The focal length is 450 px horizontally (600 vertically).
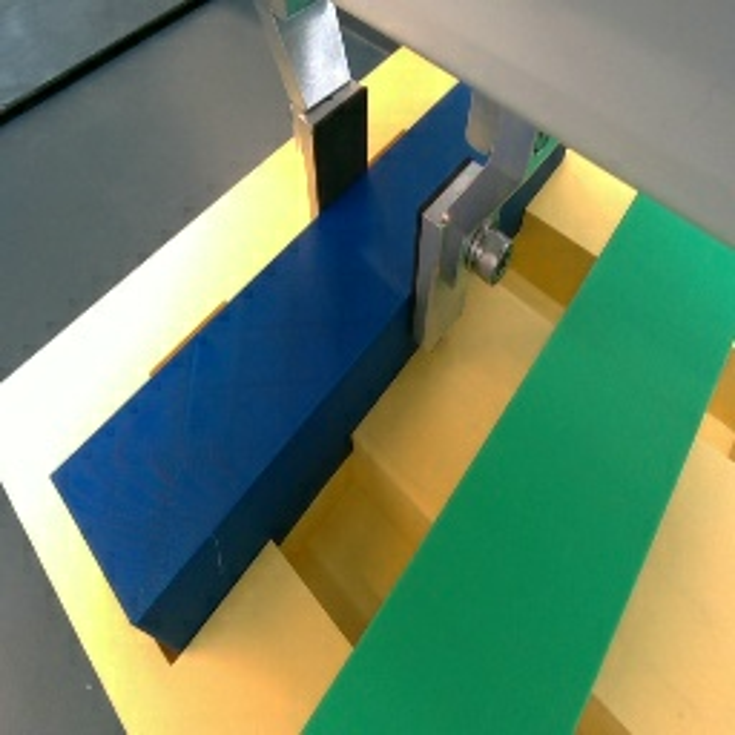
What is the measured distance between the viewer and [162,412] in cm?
12.3

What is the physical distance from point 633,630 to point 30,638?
7.87 inches

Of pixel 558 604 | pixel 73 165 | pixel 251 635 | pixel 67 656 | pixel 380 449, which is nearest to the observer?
pixel 558 604

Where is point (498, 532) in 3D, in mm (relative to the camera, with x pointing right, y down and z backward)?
(30, 27, -95)

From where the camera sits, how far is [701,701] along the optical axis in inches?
4.12

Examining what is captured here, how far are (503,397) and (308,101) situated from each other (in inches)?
3.70

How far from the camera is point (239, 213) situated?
182 mm

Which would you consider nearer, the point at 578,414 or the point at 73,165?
the point at 578,414

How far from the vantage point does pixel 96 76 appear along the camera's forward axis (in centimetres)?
33.2

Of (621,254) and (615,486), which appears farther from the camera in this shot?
(621,254)

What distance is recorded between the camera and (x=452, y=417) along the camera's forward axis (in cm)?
13.9

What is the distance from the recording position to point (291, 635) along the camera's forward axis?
113mm

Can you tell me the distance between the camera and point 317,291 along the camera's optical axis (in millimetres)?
143

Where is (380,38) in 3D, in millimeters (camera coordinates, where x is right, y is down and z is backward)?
(16, -189, -342)

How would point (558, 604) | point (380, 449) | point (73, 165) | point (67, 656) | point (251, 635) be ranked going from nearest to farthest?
point (558, 604) → point (251, 635) → point (380, 449) → point (67, 656) → point (73, 165)

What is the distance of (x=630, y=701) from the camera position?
10.5 cm

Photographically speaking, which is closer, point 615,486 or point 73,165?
point 615,486

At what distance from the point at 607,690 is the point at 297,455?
8.9 centimetres

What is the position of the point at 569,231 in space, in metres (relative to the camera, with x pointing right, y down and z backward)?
(0.082, -0.040, -0.174)

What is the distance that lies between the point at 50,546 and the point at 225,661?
0.188 ft

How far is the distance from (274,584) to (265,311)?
0.197 ft

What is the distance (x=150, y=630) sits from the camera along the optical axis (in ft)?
0.352

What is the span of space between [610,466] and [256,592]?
0.090 metres
